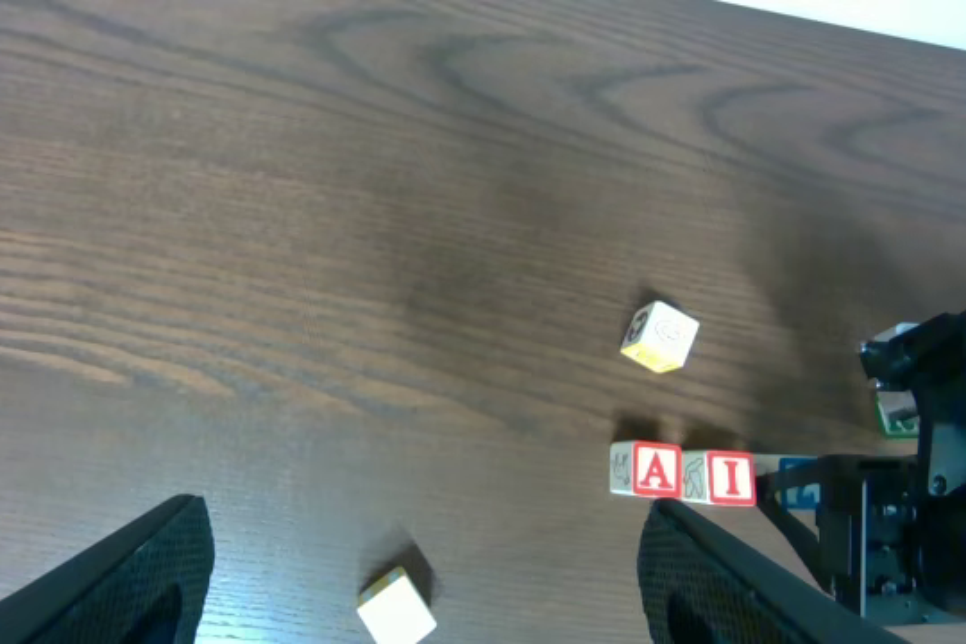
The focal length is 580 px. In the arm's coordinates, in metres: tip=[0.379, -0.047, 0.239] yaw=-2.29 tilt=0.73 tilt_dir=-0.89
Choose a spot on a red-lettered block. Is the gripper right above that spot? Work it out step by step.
Red-lettered block: at (644, 474)
Going straight down, the gripper lands at: (356, 492)
Offset right in the image ≈ 0.159 m
Offset up in the image ≈ 0.011 m
Image right, in the arm's axes = (cos(yaw), sin(yaw)) = (cos(-2.29), sin(-2.29)) = (-0.659, -0.752)
Image up, in the arm's axes = (-sin(yaw), cos(yaw)) = (0.752, -0.659)
Move = offset right × image right + offset up × image up = 0.159 × (-0.659, -0.752) + 0.011 × (0.752, -0.659) = (-0.097, -0.127) m
Goal = tip + move = (0.379, -0.047) + (-0.097, -0.127) = (0.282, -0.174) m
Length of the move = √((-0.097)² + (-0.127)²) = 0.160 m
Lined up (within 0.02 m)? 0.160 ≥ 0.02, so no
